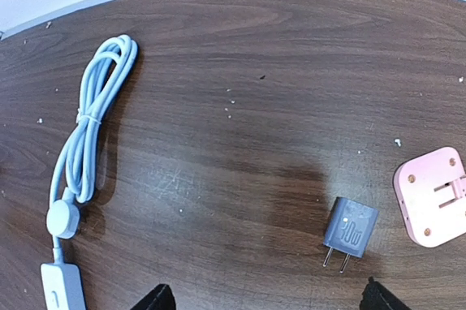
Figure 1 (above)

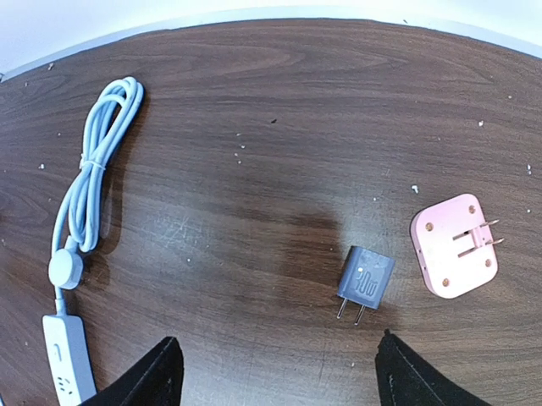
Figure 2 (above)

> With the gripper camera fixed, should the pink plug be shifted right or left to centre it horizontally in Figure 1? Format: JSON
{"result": "left"}
